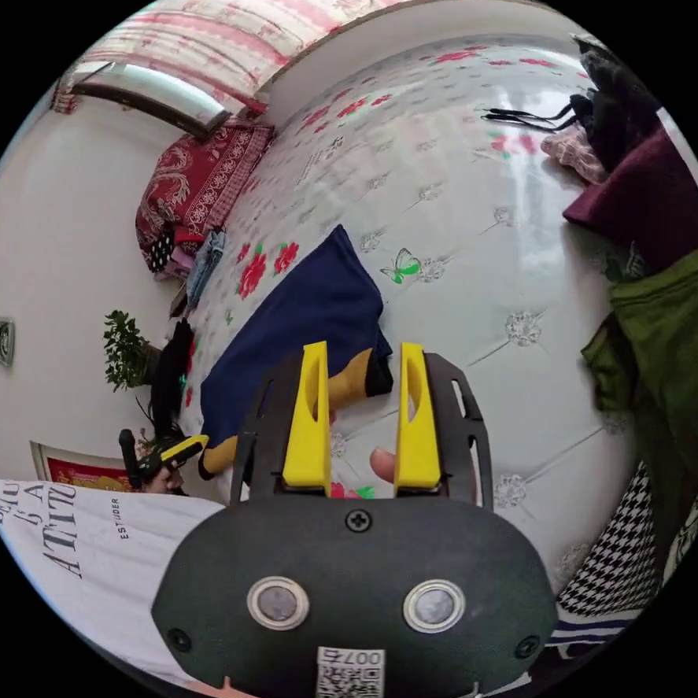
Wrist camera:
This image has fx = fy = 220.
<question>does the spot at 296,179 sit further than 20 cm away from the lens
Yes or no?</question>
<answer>Yes</answer>
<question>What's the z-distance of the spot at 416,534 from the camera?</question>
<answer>It's roughly 4.0 cm from the lens.</answer>
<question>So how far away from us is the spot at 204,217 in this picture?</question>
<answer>The depth is 102.6 cm.</answer>
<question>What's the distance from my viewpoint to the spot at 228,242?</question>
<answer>I'd say 88.6 cm.</answer>
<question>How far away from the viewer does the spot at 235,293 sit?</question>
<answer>The spot at 235,293 sits about 62.1 cm away.</answer>
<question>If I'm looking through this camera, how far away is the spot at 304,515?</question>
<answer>It's about 4.5 cm away.</answer>
